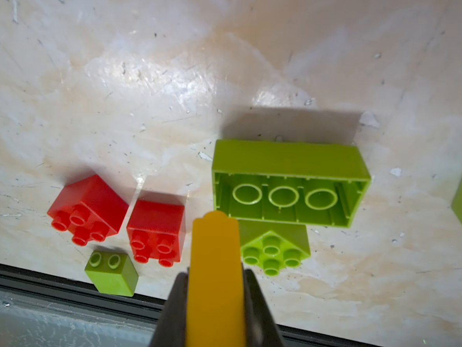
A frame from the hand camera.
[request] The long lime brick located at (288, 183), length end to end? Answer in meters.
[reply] 0.064 meters
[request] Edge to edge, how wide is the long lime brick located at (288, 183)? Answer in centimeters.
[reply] 3.7 centimeters
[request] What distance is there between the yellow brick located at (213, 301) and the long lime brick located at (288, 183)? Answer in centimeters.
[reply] 5.8 centimeters
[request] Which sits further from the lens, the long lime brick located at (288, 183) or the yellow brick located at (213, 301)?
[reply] the long lime brick
